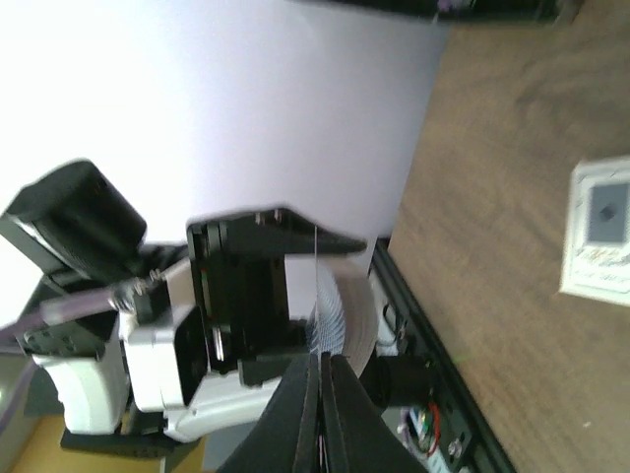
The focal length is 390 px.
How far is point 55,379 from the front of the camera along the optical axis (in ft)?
1.193

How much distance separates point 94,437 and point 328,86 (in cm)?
55.7

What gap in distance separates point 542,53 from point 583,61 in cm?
5.2

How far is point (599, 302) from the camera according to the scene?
0.873 ft

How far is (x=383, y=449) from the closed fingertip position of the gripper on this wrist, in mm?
44

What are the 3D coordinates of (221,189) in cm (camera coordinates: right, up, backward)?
(-15.5, 7.9, -65.3)

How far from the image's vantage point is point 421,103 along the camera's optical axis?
61.9 cm

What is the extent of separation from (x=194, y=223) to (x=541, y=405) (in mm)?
305

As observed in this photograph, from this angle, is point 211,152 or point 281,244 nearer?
point 281,244

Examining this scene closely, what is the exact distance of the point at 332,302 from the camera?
187 millimetres

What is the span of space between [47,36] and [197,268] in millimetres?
491

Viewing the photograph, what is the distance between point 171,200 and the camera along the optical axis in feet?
2.139

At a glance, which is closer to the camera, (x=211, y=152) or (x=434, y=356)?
(x=434, y=356)

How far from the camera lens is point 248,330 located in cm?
24.6

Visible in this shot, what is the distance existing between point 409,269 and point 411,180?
5.41 inches

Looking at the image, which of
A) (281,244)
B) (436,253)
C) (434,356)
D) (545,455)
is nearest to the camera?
(281,244)

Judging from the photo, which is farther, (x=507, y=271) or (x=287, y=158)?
(x=287, y=158)

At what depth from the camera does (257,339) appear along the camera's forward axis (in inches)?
9.96

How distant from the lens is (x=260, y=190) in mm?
662

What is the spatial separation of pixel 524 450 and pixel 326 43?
54.5 cm

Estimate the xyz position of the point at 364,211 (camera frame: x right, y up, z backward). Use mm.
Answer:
(95, 46, -705)

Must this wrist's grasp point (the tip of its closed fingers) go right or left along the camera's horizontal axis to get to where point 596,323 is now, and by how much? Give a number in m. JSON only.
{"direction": "right", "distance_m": 0.197}

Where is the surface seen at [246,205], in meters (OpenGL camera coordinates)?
(-0.116, 0.054, -0.674)

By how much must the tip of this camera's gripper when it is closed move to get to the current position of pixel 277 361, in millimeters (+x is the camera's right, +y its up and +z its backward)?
(-23, -40, -132)

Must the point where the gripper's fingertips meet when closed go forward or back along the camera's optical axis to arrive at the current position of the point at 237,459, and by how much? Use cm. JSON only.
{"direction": "back", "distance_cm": 4.4}

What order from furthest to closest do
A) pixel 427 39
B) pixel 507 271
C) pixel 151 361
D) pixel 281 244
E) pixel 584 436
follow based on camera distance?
pixel 427 39 → pixel 507 271 → pixel 584 436 → pixel 281 244 → pixel 151 361

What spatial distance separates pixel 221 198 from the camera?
0.661 m
